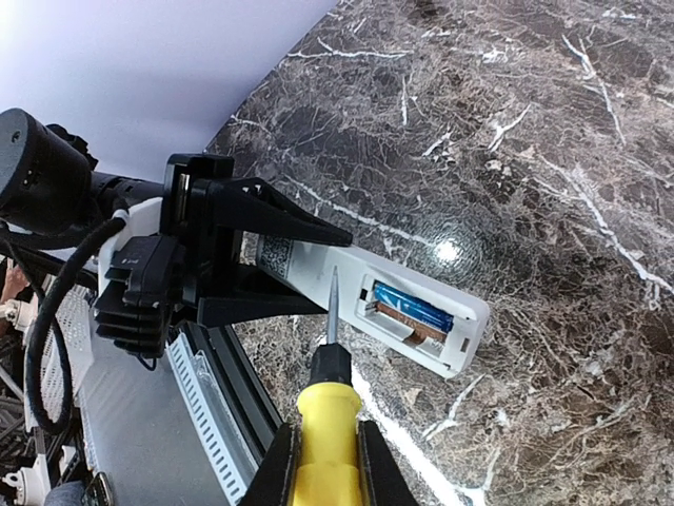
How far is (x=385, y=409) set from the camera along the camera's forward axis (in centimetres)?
29.2

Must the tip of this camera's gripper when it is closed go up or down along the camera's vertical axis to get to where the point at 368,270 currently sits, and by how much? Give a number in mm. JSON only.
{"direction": "up", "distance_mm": 44}

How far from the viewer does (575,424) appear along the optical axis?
0.202 m

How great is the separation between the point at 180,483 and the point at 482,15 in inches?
29.42

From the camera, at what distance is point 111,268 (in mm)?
111

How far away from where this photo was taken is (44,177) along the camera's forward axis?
0.140 m

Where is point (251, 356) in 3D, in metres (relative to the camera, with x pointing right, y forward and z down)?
(-0.088, 0.400, 0.118)

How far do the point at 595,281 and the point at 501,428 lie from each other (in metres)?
0.135

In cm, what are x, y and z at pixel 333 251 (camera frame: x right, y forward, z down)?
(0.3, 19.1, -0.1)

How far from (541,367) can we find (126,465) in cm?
60.8

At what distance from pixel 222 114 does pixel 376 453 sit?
714mm

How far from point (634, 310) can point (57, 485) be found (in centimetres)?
108.8

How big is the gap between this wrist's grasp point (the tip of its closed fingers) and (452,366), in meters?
0.079

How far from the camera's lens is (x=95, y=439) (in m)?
0.547

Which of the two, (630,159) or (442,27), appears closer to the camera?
(630,159)

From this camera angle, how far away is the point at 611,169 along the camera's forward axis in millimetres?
243

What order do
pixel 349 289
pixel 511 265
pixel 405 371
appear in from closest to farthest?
pixel 349 289, pixel 511 265, pixel 405 371

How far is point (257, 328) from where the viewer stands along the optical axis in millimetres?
409

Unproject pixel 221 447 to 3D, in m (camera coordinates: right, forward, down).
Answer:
(-0.125, 0.373, 0.228)

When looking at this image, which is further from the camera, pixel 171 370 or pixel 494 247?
pixel 171 370

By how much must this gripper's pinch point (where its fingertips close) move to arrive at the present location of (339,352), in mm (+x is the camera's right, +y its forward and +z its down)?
(4, 17, -21)

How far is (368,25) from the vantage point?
0.511 metres

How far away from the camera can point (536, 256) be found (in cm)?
26.4

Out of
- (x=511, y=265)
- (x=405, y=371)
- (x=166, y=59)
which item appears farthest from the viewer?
(x=166, y=59)

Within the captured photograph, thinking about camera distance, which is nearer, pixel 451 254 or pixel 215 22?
pixel 451 254

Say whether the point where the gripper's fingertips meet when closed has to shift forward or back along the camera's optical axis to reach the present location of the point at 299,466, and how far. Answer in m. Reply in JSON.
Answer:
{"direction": "back", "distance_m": 0.020}

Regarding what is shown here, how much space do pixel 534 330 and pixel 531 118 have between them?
20.7 centimetres
